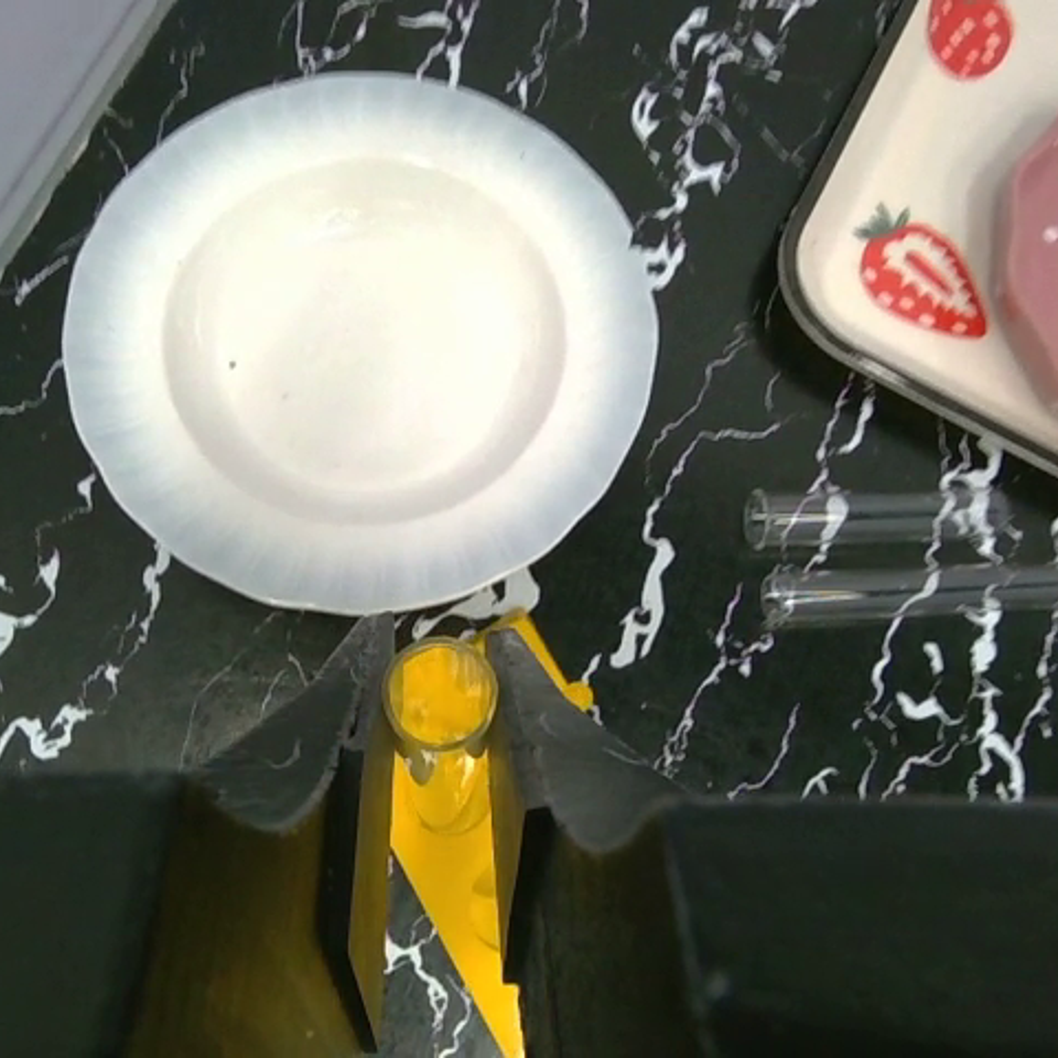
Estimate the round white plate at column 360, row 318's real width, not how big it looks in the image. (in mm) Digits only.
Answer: 207
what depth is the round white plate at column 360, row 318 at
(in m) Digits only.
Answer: 0.33
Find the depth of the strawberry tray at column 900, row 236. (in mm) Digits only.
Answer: 362
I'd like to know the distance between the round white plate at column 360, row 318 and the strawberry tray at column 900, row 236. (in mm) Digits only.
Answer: 231
